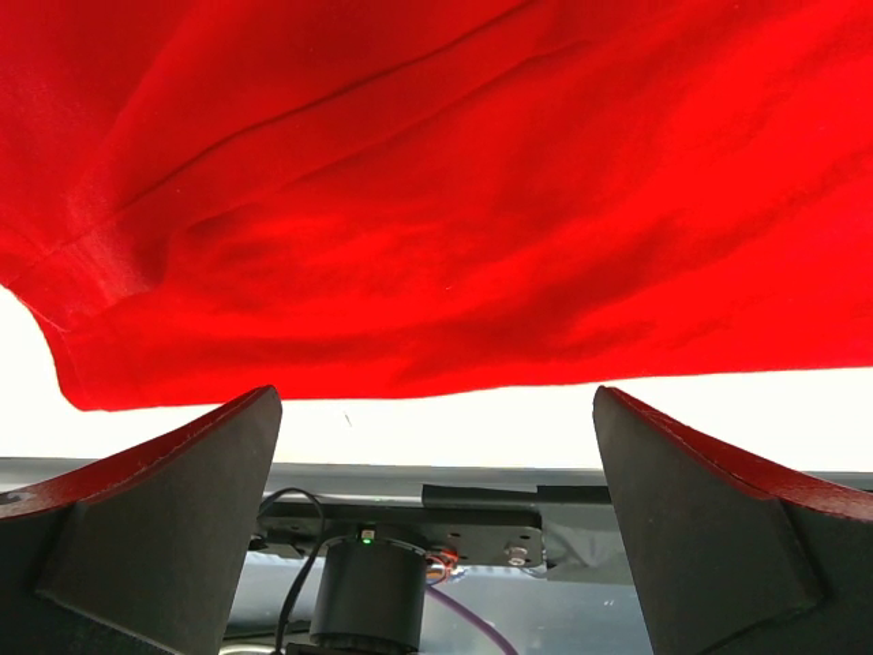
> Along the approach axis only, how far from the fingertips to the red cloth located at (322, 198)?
About 32 mm, forward only.
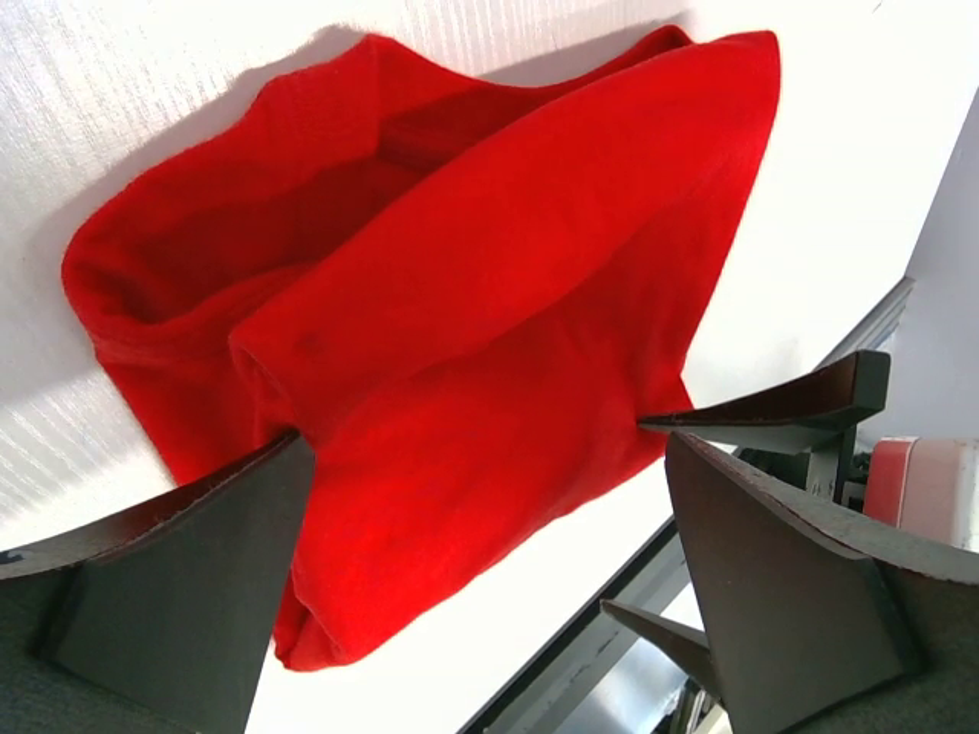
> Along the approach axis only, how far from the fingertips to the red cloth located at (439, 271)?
About 27 mm, forward only.
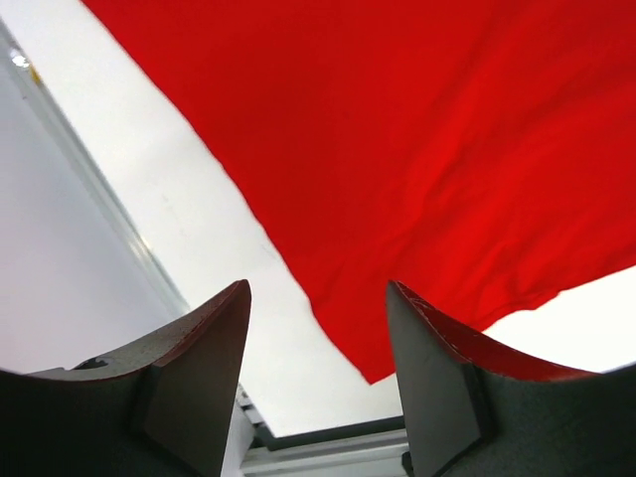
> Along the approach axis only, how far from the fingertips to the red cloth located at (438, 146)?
About 161 mm, forward only.
